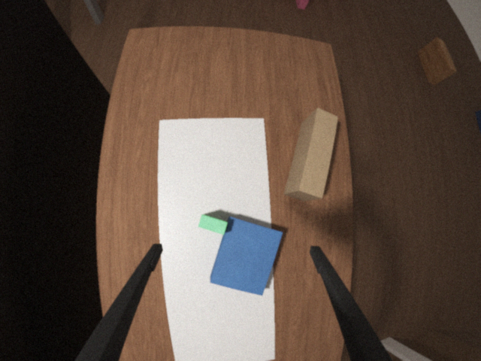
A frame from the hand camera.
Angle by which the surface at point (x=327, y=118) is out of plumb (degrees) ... 90 deg
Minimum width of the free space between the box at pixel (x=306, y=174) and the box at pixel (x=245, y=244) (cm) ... 8.5 centimeters
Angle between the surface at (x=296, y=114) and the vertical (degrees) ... 90 deg
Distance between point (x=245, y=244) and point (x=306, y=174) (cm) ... 18.6 centimeters
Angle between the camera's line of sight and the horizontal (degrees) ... 79 deg
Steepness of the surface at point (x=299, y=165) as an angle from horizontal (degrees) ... 90 deg
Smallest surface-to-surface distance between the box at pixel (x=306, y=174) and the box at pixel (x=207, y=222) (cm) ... 14.9 centimeters
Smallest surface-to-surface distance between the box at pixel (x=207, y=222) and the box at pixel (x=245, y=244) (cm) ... 0.5 centimeters
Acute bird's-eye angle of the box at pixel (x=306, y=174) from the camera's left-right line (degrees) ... 73 deg
